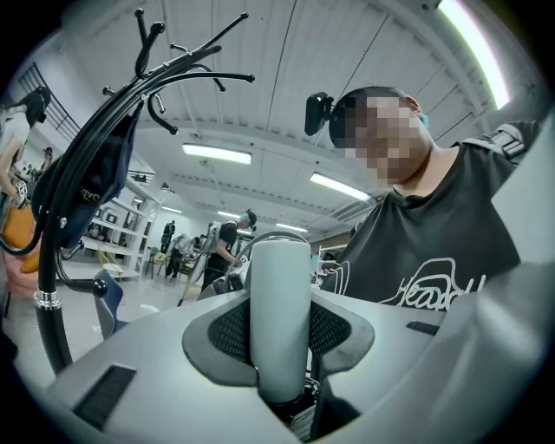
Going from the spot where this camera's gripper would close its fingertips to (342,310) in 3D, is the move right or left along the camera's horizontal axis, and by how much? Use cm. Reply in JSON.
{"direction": "right", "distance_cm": 2.7}

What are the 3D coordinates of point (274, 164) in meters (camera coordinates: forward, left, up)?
(2.277, 0.041, 1.069)

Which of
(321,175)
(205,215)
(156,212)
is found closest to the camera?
(321,175)

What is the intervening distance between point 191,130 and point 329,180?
7.453 feet

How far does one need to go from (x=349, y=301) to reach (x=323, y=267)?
4194mm

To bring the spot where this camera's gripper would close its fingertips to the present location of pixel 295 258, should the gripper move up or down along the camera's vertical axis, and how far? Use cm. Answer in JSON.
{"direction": "up", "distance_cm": 3.1}

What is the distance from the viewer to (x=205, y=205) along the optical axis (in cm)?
418.8

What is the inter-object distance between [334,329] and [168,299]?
294.0 cm

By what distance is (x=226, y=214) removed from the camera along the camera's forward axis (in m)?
4.21

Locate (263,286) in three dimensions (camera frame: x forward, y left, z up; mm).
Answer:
(74, 8, -38)

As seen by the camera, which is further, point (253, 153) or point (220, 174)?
point (220, 174)

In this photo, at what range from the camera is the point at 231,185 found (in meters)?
3.20

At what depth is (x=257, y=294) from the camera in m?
0.07

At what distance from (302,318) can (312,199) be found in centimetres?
335.6

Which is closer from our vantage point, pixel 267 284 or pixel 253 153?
pixel 267 284

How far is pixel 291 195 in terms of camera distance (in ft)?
10.66

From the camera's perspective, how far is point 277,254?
7.7 cm

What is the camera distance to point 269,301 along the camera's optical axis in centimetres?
7.0

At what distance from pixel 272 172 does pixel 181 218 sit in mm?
3414

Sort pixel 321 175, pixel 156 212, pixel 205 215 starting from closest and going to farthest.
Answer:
pixel 321 175 < pixel 156 212 < pixel 205 215

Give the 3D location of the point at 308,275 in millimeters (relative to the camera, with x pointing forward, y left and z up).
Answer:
(80, -20, -34)

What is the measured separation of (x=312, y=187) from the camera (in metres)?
2.77

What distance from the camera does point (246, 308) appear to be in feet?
0.26

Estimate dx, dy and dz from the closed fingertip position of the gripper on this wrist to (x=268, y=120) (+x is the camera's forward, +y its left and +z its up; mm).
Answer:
(1383, 119, 1415)

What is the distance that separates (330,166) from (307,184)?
69.2 centimetres

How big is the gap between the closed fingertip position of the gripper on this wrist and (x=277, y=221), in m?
4.42
